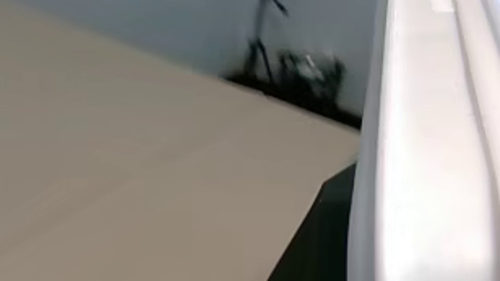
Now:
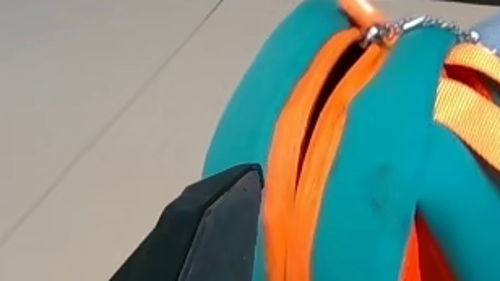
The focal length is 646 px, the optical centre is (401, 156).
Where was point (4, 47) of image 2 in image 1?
[79, 83]
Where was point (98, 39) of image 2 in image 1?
[160, 102]
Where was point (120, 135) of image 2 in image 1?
[167, 180]
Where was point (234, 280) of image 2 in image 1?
on the gripper
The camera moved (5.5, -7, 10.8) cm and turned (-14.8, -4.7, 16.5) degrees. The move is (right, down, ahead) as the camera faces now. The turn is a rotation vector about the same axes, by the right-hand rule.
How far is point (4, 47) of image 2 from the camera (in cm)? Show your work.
Same point in image 1: (79, 83)
Lens distortion: too large to triangulate
Depth ≈ 69.6 cm
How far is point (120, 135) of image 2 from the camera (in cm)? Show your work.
Same point in image 1: (167, 180)
Lens distortion: small
With the camera's turn undone = (167, 180) rotated by (14.8, 4.7, -16.5) degrees = (215, 73)
Shift in x = 215 − 120 = 95 px
Pixels from centre = 215 − 401 = -186 px
Depth = (focal length × move right − pixels from centre × move ahead) / shift = (646 × 5.5 − (-186) × 10.8) / 95 = (3553 − (-2008.8)) / 95 = 5561.8 / 95 = 58.5 cm
